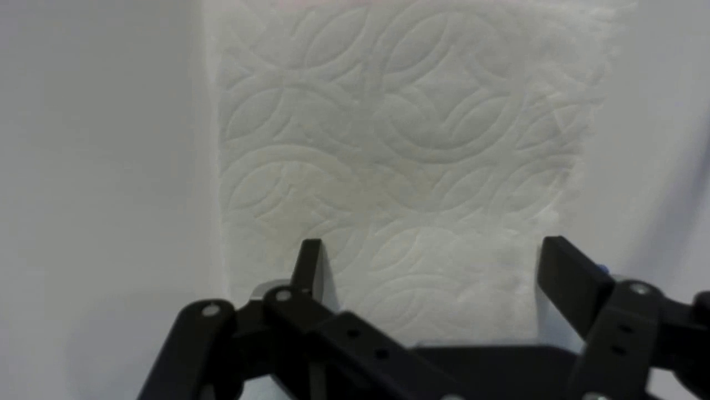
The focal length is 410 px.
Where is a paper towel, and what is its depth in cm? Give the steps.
Location: (405, 139)
Opposite edges: (219, 172), (573, 172)
Span in pixels = 573 - 219 = 354 px
True span ≈ 13.9 cm
Distance = focal length × true span / span in pixels = 410 × 13.9 / 354 = 16.1 cm
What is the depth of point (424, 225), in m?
0.167
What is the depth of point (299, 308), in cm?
10.8
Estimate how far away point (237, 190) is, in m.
0.157
